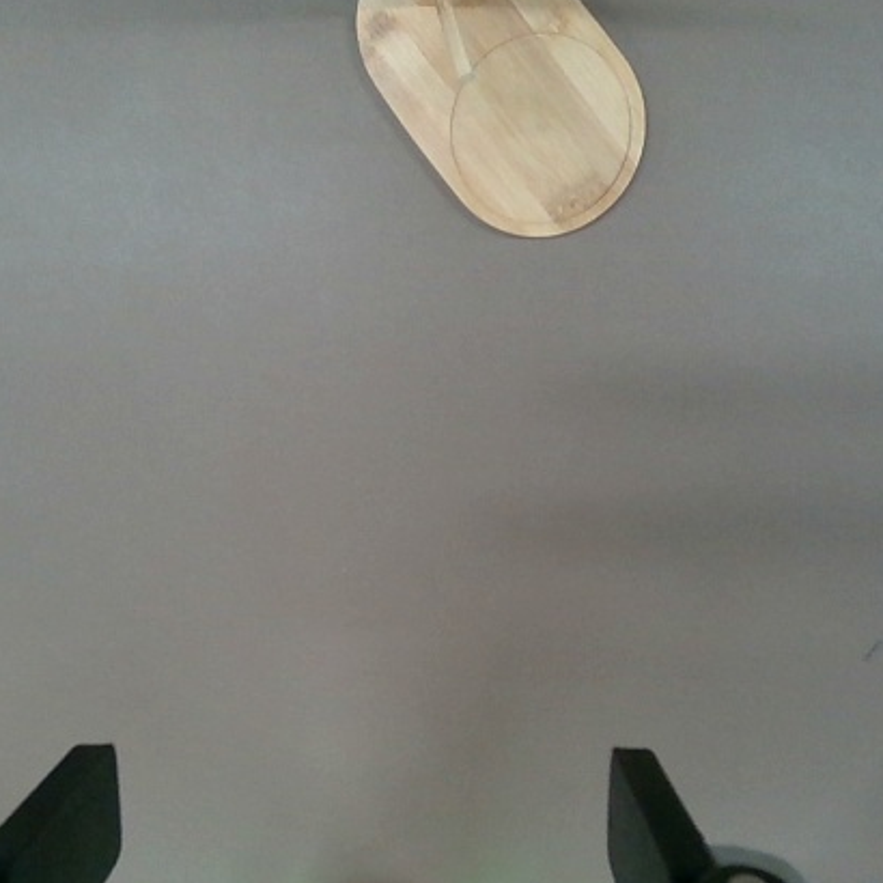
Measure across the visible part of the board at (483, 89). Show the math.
True size ≈ 13.7 cm
Edges: (414, 143), (586, 10)
Size in pixels = √((586 − 414)² + (143 − 10)²) = 217 px
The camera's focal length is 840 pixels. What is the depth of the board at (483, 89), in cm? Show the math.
Distance = focal length × true size / size in pixels = 840 × 13.7 / 217 = 53.0 cm
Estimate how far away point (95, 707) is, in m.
0.672
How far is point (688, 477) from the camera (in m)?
0.615
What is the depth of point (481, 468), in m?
0.618
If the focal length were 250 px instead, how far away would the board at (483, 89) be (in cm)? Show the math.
Distance = focal length × true size / size in pixels = 250 × 13.7 / 217 = 15.8 cm
